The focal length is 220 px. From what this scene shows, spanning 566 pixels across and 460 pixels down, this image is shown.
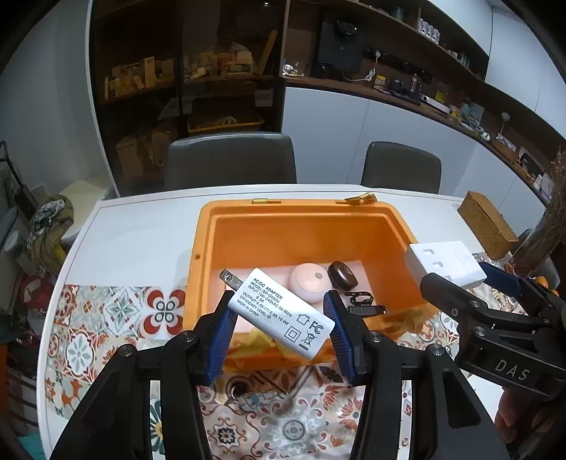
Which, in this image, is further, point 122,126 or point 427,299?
point 122,126

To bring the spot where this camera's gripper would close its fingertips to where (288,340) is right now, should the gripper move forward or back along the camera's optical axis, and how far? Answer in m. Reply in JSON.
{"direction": "back", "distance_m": 0.045}

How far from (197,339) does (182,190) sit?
54.8 centimetres

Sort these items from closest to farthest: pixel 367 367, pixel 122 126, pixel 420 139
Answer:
1. pixel 367 367
2. pixel 122 126
3. pixel 420 139

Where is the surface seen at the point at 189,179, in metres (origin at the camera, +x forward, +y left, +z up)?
(0.554, 0.256, 0.172)

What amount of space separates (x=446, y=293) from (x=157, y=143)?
3.882 feet

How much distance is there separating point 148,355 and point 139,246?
1.382ft

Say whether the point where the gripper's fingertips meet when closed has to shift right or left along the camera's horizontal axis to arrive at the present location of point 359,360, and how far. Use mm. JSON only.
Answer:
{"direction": "right", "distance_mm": 28}

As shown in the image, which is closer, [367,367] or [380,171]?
[367,367]

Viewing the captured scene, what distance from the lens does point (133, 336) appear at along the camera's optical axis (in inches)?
10.73

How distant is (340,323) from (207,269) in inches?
6.78

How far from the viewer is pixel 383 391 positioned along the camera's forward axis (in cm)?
4.7

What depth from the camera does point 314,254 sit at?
36.8 cm

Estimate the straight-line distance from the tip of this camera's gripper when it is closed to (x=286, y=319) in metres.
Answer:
0.042

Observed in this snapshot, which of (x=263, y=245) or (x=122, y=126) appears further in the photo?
(x=122, y=126)

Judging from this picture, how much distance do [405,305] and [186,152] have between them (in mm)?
606

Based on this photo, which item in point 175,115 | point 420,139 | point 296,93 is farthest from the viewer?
point 175,115

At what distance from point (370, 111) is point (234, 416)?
112.7 centimetres

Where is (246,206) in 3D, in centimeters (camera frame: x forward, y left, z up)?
(28.6, 4.5, 4.5)

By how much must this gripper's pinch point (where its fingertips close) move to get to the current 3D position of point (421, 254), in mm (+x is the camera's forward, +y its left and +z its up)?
(7, -105, 24)

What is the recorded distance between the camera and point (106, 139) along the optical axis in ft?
2.280

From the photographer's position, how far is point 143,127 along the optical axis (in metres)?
0.847

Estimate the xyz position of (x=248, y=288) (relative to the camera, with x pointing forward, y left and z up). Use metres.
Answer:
(0.093, 0.014, -0.021)

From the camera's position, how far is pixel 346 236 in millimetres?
344

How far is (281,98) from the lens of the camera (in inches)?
28.84

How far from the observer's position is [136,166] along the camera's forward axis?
915 mm

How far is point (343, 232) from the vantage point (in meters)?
0.336
